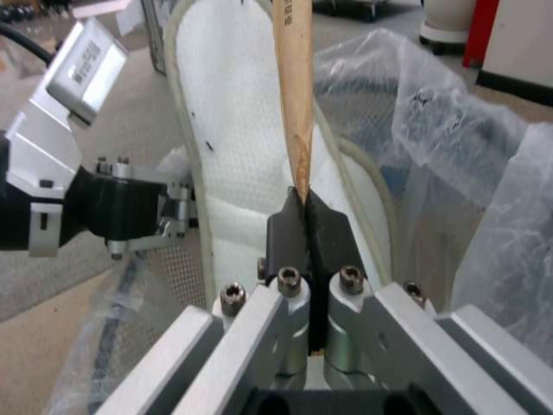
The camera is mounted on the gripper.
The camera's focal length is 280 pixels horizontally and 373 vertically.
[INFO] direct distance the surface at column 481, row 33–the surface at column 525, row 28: 24.8 cm.
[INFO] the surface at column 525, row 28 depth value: 104.1 cm.
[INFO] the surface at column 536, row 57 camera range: 103.6 cm.
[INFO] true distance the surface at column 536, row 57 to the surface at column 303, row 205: 138.6 cm.
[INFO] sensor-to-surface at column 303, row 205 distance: 12.4 cm.
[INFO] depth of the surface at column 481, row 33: 127.1 cm.
